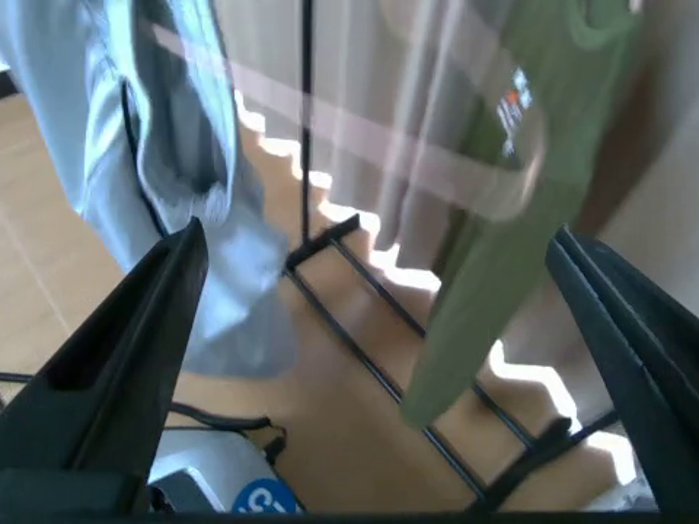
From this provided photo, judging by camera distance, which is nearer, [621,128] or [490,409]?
[621,128]

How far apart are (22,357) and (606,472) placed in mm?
1370

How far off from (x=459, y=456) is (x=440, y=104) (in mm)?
733

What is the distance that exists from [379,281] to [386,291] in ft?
0.110

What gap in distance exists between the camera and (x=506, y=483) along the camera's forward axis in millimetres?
959

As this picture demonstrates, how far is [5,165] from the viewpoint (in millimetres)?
1441

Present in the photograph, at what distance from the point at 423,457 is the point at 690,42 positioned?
0.868m

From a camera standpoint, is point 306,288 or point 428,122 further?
point 306,288

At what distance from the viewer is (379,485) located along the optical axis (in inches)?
39.18

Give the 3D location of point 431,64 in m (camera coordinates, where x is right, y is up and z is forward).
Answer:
(0.138, 0.332, 0.797)

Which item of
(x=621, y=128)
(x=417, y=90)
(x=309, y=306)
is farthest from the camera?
(x=309, y=306)

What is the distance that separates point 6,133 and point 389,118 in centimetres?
131.8

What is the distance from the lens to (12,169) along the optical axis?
1431 millimetres

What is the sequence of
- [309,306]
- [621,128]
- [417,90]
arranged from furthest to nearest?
[309,306] → [417,90] → [621,128]

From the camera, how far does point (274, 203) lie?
134.6 cm

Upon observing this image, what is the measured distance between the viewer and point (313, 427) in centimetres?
105.4

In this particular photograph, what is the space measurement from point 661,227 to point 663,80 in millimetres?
206

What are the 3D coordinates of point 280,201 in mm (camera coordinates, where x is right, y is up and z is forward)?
(-195, 169, 1337)

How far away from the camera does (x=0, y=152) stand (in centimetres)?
146.9

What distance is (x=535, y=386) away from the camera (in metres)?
1.111

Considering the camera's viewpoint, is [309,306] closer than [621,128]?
No

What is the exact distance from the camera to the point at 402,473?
1006 millimetres

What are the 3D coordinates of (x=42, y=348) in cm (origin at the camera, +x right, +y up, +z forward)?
(-75.2, -21.3, 114.4)
